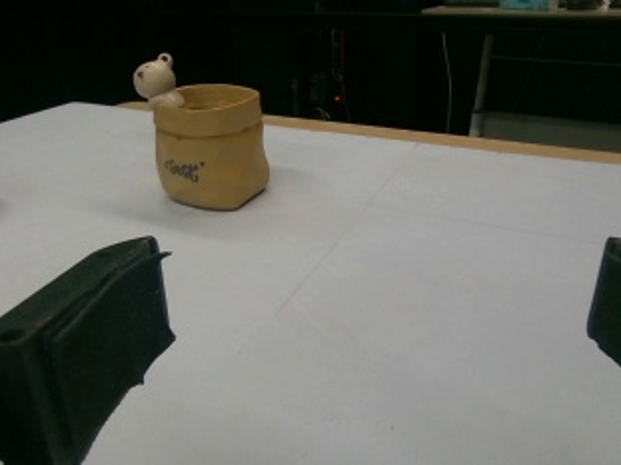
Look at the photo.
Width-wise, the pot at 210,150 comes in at 8cm.
